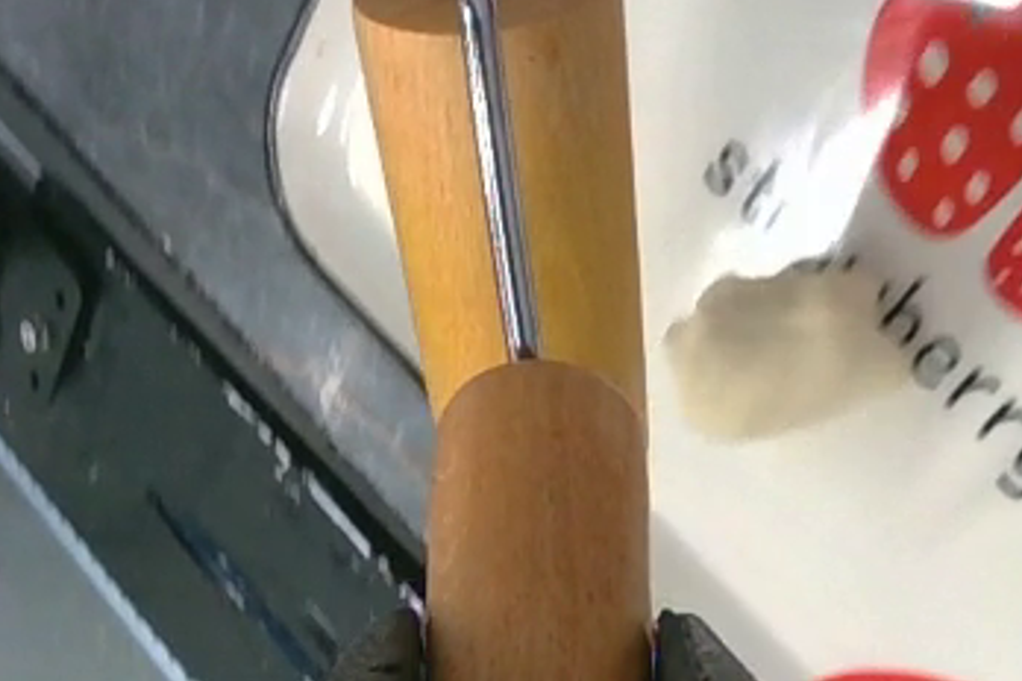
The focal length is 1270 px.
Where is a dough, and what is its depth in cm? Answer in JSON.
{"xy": [776, 350], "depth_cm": 28.2}
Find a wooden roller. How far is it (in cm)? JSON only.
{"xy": [530, 162], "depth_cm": 18.3}
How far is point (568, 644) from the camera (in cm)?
13.2
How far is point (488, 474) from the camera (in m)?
0.154
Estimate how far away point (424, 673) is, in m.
0.136
